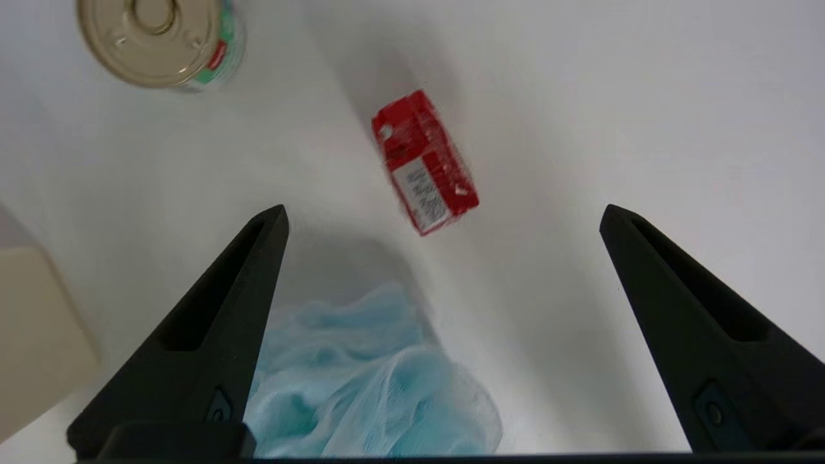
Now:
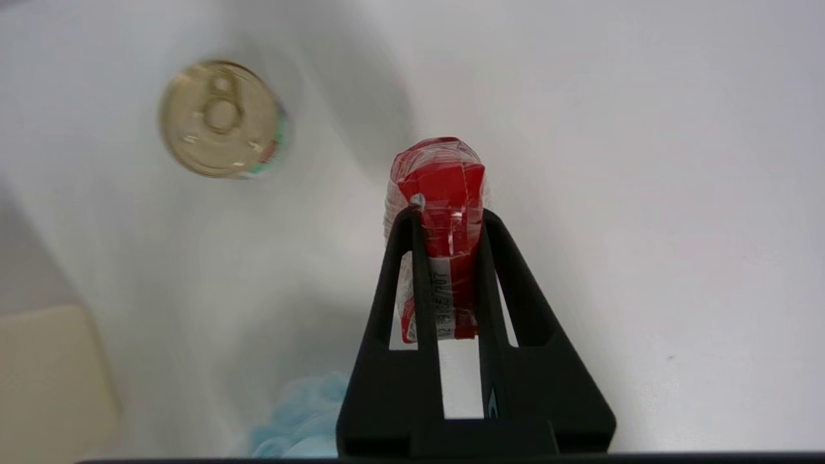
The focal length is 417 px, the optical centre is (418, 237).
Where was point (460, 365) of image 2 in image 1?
[451, 288]
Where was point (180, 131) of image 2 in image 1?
[106, 33]
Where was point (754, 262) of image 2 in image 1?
[773, 161]
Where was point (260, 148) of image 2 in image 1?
[205, 50]
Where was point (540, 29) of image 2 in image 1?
out of view
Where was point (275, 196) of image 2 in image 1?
[234, 112]
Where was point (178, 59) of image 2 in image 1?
out of view
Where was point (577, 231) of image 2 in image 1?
[577, 134]
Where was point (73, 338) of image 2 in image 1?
[34, 280]
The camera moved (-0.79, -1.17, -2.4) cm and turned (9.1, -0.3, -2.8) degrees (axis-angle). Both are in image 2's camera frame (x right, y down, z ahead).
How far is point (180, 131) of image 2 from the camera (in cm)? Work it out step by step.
In image 1: (106, 33)
Lens distortion: small
Corrected for the turn = (106, 33) rotated by (-9.1, 0.3, 2.8) degrees = (137, 97)
Parallax in x = 137 - 180 = -43 px
Pixels from centre = 137 - 418 = -281 px
Depth = (focal length * move right - pixels from centre * move ahead) / parallax = (417 * (-0.79) - (-281) * (-2.4)) / (-43) = (-329.43 - 674.4) / (-43) = -1003.83 / (-43) = 23.3 cm
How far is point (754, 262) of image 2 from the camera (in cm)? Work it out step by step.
In image 1: (773, 161)
Lens distortion: small
Corrected for the turn = (773, 161) rotated by (-9.1, 0.3, 2.8) degrees = (774, 245)
Parallax in x = 774 - 754 = 20 px
Pixels from centre = 774 - 418 = 356 px
Depth = (focal length * move right - pixels from centre * move ahead) / parallax = (417 * (-0.79) - 356 * (-2.4)) / 20 = (-329.43 - (-854.4)) / 20 = 524.97 / 20 = 26.2 cm
